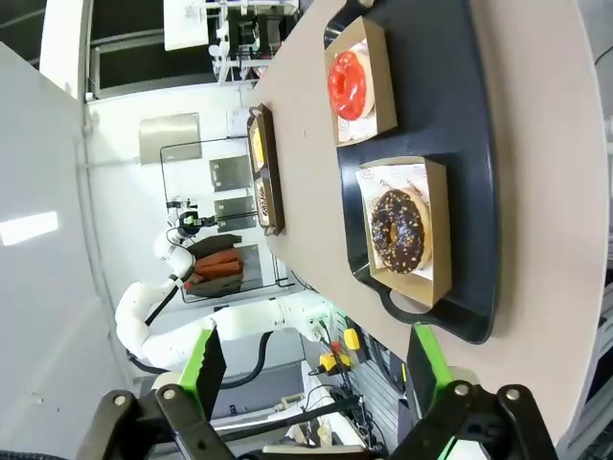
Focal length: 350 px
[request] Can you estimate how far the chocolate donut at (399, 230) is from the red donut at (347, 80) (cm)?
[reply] 20
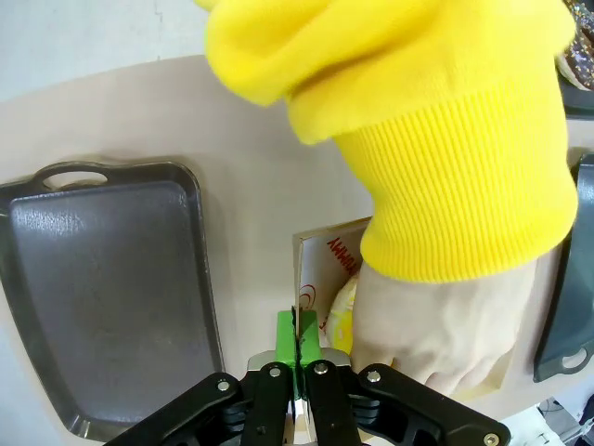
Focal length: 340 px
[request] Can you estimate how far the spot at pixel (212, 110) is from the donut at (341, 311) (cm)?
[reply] 24
